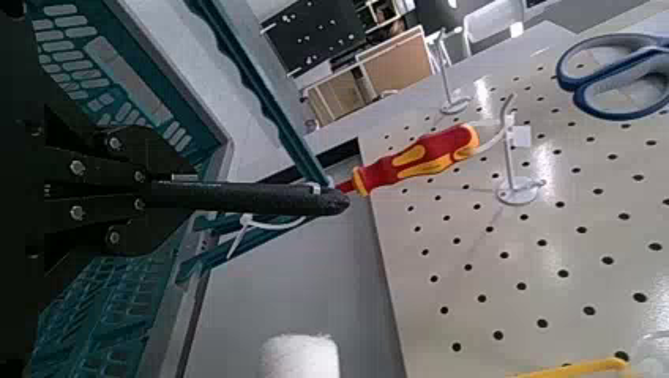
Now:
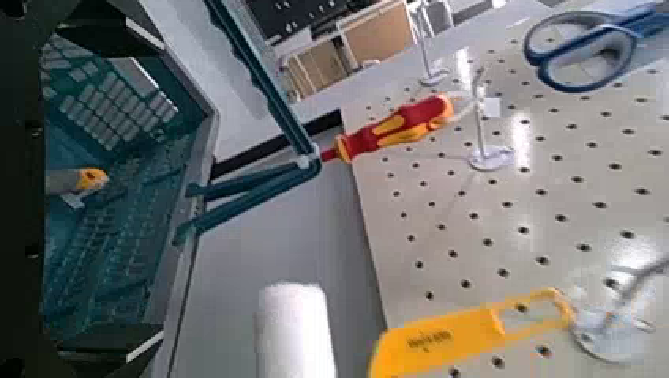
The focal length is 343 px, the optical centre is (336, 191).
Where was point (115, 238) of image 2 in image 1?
[120, 272]
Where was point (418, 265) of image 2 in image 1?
[443, 310]
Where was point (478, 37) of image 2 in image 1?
[500, 65]
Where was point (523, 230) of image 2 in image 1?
[562, 274]
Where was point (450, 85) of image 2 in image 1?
[473, 114]
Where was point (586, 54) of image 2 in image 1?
[627, 78]
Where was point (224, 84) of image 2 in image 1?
[246, 114]
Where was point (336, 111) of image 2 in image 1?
[354, 140]
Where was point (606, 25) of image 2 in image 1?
[651, 48]
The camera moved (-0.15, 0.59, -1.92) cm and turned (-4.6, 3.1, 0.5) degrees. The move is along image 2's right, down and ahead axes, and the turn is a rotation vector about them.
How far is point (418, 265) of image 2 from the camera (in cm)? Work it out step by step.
In image 1: (443, 310)
Lens distortion: small
With the camera's turn undone = (443, 310) rotated by (4.6, -3.1, -0.5) degrees = (422, 278)
Parallax in y = 278 - 265 = 13 px
Pixels from centre = 278 - 191 = 87 px
Depth = (focal length * move down - pixels from centre * move ahead) / parallax = (343 * 0.59 - 87 * (-1.92)) / 13 = (202.37 - (-167.04)) / 13 = 369.41 / 13 = 28.4 cm
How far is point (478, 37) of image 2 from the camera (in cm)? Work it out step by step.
In image 1: (500, 65)
Lens distortion: small
With the camera's turn undone = (500, 65) rotated by (4.6, -3.1, -0.5) degrees = (482, 35)
Parallax in x = 482 - 478 = 4 px, too small to triangulate
Estimated depth ~ 50.7 cm
